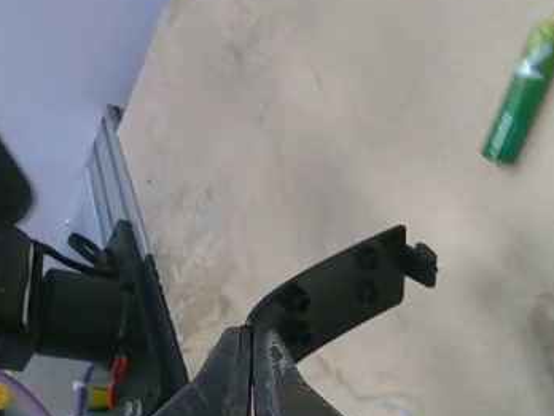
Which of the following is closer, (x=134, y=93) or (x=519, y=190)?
(x=519, y=190)

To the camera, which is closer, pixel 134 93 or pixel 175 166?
pixel 175 166

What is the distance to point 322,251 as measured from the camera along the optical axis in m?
0.282

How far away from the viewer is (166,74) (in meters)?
0.547

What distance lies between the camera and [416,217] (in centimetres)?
23.4

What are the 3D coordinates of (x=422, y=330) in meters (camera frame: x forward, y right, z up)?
(0.217, 0.051, -0.043)

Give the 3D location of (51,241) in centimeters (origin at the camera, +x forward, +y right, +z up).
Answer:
(74.2, -27.0, -4.0)

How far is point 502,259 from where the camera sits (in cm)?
19.7

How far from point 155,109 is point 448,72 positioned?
1.177 ft

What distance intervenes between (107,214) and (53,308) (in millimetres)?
200

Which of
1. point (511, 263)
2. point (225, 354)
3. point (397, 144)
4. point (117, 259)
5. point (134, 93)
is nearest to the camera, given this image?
point (225, 354)

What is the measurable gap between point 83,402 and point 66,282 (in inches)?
5.23

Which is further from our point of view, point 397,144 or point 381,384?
point 397,144

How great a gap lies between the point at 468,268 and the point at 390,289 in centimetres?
5.4

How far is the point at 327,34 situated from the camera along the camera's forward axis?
32.6 cm

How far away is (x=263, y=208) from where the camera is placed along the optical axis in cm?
33.8

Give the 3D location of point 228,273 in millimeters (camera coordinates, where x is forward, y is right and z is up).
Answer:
(357, -28, -38)

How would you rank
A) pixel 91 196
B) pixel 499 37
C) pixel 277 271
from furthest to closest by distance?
pixel 91 196 → pixel 277 271 → pixel 499 37

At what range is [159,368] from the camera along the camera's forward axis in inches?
15.00

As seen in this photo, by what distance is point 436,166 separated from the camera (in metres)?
0.232

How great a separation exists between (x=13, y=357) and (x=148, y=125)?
24.4 cm

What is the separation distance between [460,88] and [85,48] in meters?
0.493

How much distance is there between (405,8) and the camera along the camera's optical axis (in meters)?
0.274
